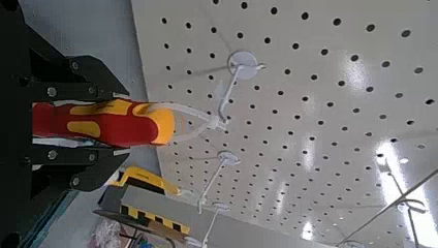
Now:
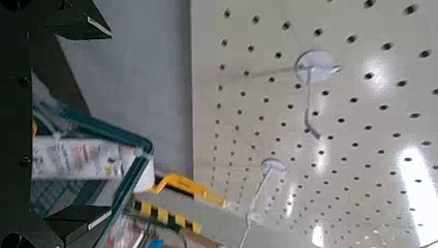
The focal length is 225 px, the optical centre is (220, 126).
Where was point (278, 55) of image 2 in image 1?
[212, 55]
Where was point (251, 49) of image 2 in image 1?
[189, 51]
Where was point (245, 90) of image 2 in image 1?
[190, 88]
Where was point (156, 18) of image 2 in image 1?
[109, 24]
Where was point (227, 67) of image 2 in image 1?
[172, 68]
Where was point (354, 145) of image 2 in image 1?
[290, 133]
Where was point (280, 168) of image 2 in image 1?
[233, 159]
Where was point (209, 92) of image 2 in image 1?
[161, 90]
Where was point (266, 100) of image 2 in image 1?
[209, 96]
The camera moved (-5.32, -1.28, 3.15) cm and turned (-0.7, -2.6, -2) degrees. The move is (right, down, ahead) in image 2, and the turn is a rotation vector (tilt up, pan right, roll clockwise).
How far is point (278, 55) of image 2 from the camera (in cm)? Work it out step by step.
Same point in image 1: (212, 55)
Lens distortion: small
Corrected for the turn = (212, 55) rotated by (0.7, 2.6, 2) degrees = (225, 52)
Shift in x = 225 - 278 = -53 px
Pixels from centre = 225 - 220 = 5 px
Depth = (focal length × move right - pixels from centre × move ahead) / shift = (225 × (-5.32) - 5 × 3.15) / (-53) = (-1197 - 15.75) / (-53) = -1212.75 / (-53) = 22.9 cm
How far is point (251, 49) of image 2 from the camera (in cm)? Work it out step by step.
Same point in image 1: (189, 51)
Lens distortion: small
Corrected for the turn = (189, 51) rotated by (0.7, 2.6, 2) degrees = (202, 47)
Shift in x = 202 - 251 = -49 px
Pixels from centre = 202 - 220 = -18 px
Depth = (focal length × move right - pixels from centre × move ahead) / shift = (225 × (-5.32) - (-18) × 3.15) / (-49) = (-1197 - (-56.7)) / (-49) = -1140.3 / (-49) = 23.3 cm
